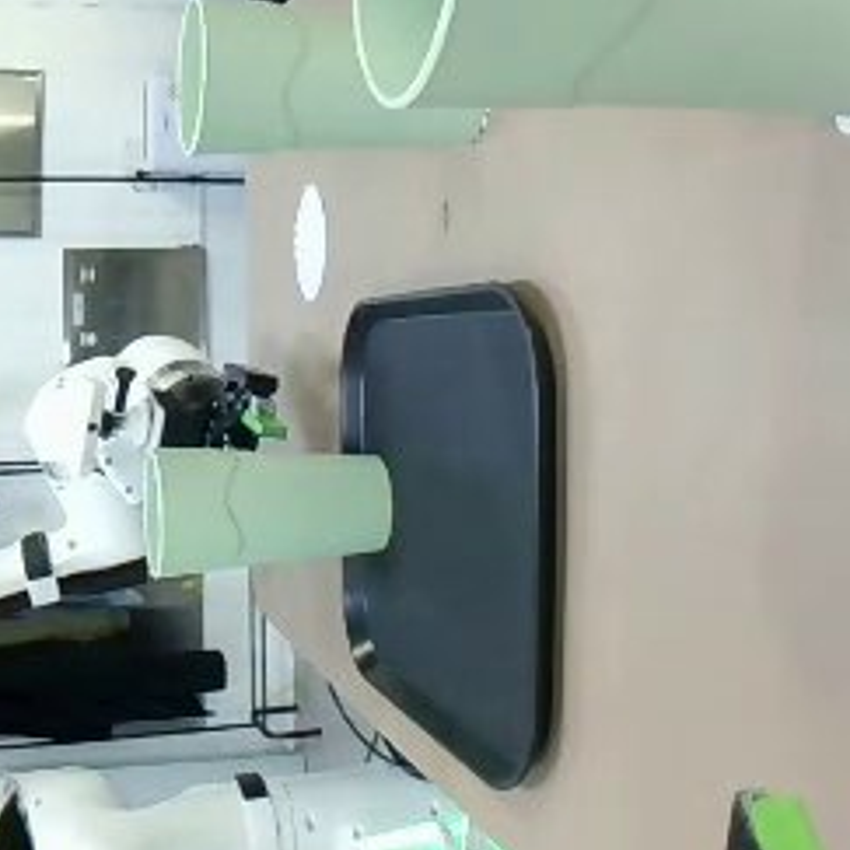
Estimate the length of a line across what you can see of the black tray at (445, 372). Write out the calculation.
True span ≈ 26.3 cm
Edges: (447, 292), (447, 746)
Span in the image = 746 - 292 = 454 px
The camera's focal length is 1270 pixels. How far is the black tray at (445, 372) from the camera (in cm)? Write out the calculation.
Distance from the camera = focal length × true span / span in the image = 1270 × 26.3 / 454 = 73.6 cm
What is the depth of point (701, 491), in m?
0.480
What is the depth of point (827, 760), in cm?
40.2
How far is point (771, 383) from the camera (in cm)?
42.9
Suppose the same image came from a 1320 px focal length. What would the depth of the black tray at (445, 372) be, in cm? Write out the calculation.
Distance from the camera = focal length × true span / span in the image = 1320 × 26.3 / 454 = 76.5 cm
